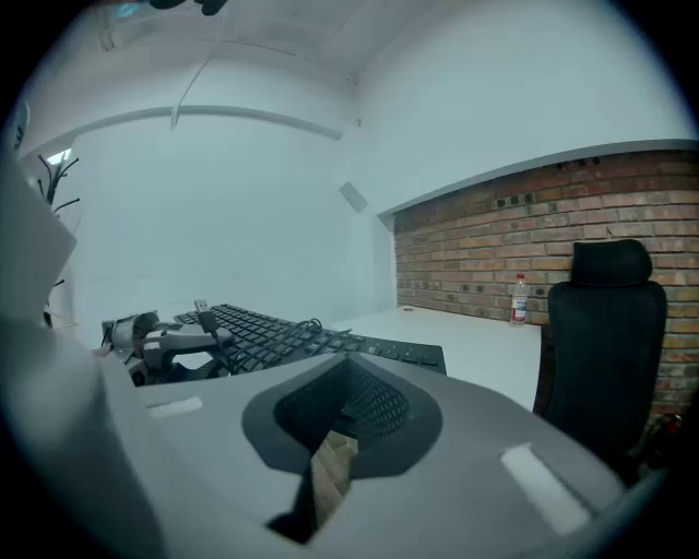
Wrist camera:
distance camera the surface at (435,317)
Measure in millimetres.

854

Which is the closer of the two, the surface at (418,278) or the surface at (460,259)?

surface at (460,259)

Taking 500 mm as the threshold, is the surface at (326,178) beyond it from the camera? (yes/no)

yes

distance from camera to the surface at (387,189), in millimetres?

1080

Is it more than 660 mm from the camera to the surface at (353,167)? (yes/no)

yes

So how far away from us is the surface at (442,277) in this picture, in millimetres?

935

How far do you reckon the surface at (435,317) is from the surface at (387,189), in millimetres?

904

Tell me how far it is between the surface at (460,259) and the surface at (418,278). Measure in millimetres.

321

